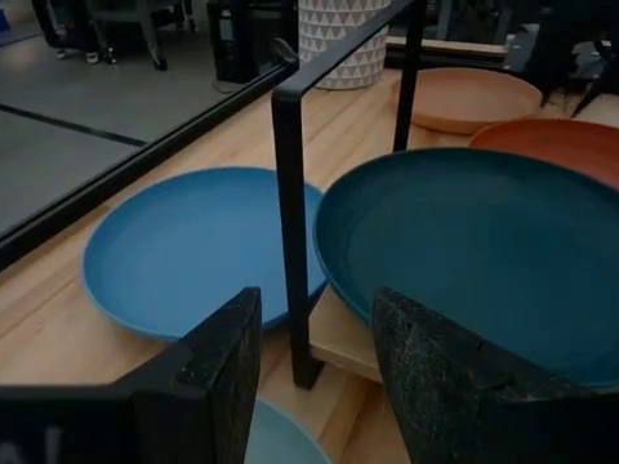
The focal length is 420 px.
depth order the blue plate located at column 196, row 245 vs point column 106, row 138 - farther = point column 106, row 138
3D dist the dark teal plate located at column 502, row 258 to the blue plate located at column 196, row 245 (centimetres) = 22.8
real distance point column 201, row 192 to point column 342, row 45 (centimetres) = 24.9
